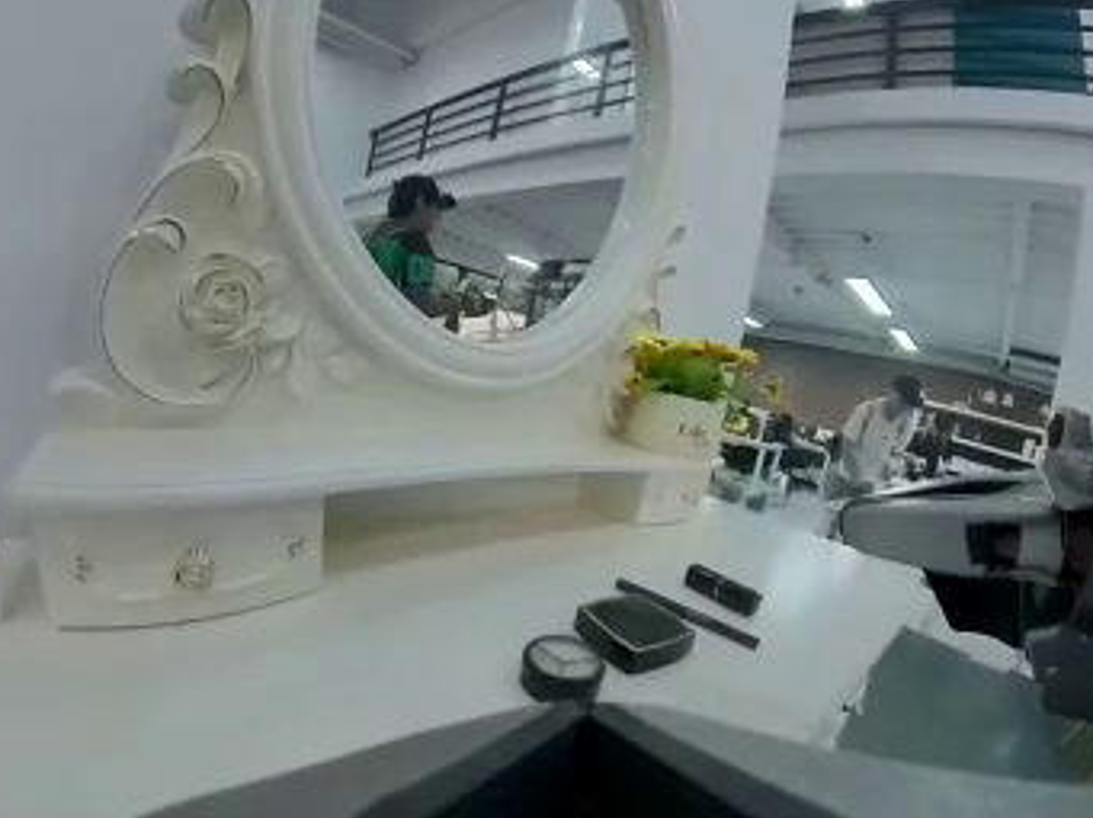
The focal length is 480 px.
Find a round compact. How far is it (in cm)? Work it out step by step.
Location: (559, 668)
Opposite edges: (520, 666), (603, 672)
Size in pixels = sqrt((603 - 520)^2 + (672 - 666)^2) = 83 px
True size: about 4.8 cm
Distance = focal length * true size / size in pixels = 480 * 4.8 / 83 = 27.8 cm
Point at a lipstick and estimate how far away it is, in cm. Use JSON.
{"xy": [729, 591], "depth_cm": 42.5}
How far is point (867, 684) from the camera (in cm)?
32.9
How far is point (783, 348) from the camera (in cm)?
484.8
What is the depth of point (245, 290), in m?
0.30
